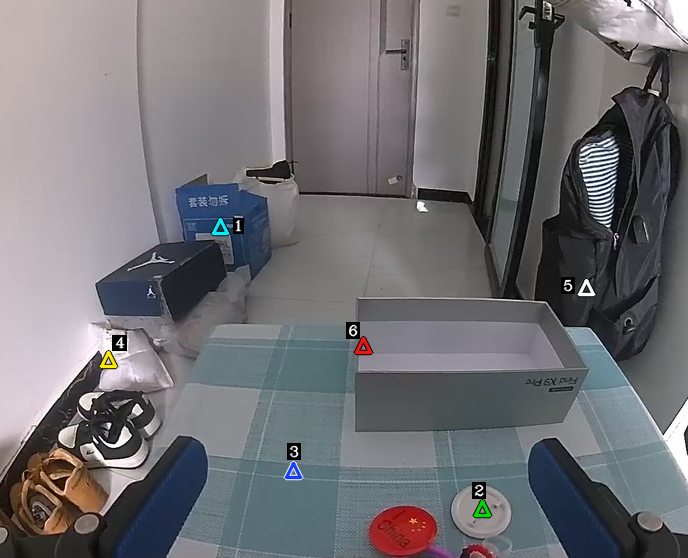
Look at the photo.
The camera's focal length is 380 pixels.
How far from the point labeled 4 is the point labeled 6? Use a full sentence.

From the point labeled 6 to the point labeled 4 it is 86.8 centimetres.

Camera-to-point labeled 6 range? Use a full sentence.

Looking through the camera, the point labeled 6 is about 35.1 centimetres away.

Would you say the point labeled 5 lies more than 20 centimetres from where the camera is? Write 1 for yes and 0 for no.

1

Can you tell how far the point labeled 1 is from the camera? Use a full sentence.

The camera is separated from the point labeled 1 by 135.3 centimetres.

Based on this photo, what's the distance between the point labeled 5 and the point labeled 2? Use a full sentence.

The straight-line distance between the point labeled 5 and the point labeled 2 is 41.2 centimetres.

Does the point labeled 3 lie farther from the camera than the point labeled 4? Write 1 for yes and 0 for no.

0

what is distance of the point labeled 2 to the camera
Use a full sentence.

The distance from the camera to the point labeled 2 comes out to 20.7 centimetres.

